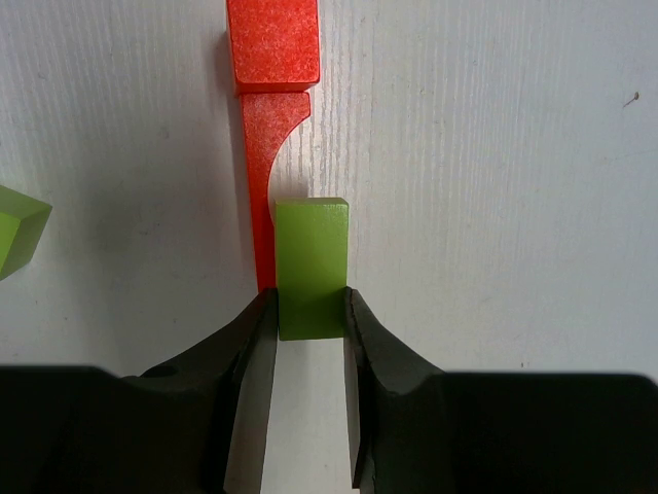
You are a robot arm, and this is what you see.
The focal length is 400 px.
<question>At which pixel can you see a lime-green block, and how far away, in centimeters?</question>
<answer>(311, 268), 13.9cm</answer>
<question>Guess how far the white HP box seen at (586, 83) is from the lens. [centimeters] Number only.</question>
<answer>not found</answer>
